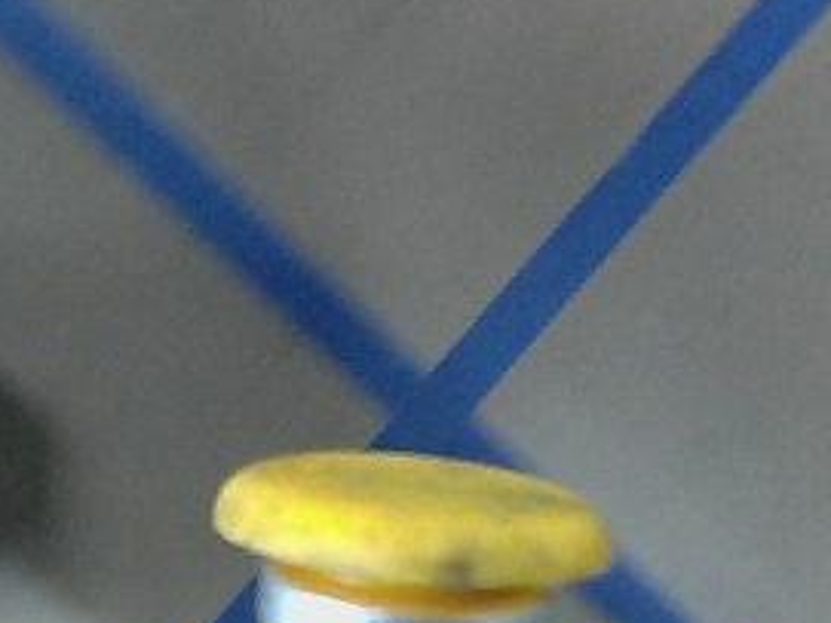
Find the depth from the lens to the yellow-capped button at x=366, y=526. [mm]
Approximately 134 millimeters.
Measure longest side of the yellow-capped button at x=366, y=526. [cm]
4.0 centimeters or so.
